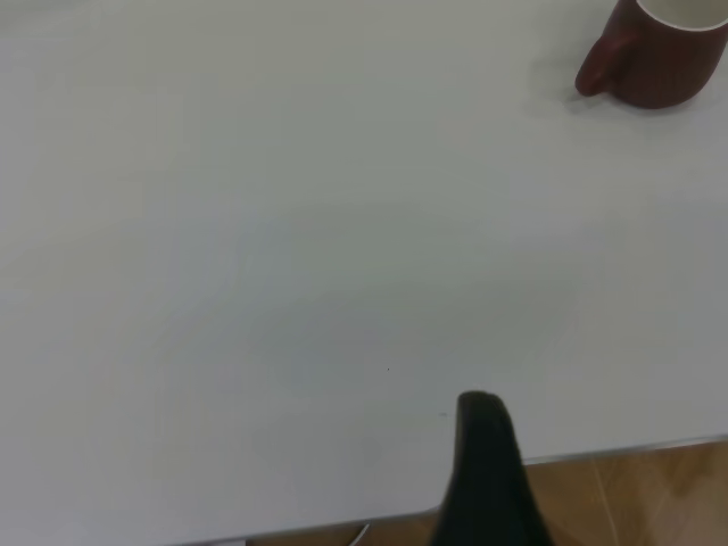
(1) What distance is the spot at pixel 213,316 from the camera at in inches? No need to be exact. Just the number.
Solution: 20
(2) What distance is the spot at pixel 25,104 from the camera at in inches? No need to be exact. Just the number.
Solution: 24
(3) What distance is the spot at pixel 155,55 from the camera at in inches? No need to be exact. Just the number.
Solution: 25
(4) What distance is the spot at pixel 25,284 from the camera at in inches? No need to be exact. Just the number.
Solution: 21
(5) What distance is the spot at pixel 204,143 from the camera at in inches? No need to be exact. Just the number.
Solution: 23
(6) What distance is the spot at pixel 660,374 from the camera at in inches? No need to be exact. Just the number.
Solution: 19
(7) How distant is the spot at pixel 660,374 from the spot at pixel 155,55 in inches? No need to be exact. Just the number.
Solution: 19
(8) i need the depth for the spot at pixel 216,212
Measure in inches. No need to be exact. Just the number.
Solution: 22
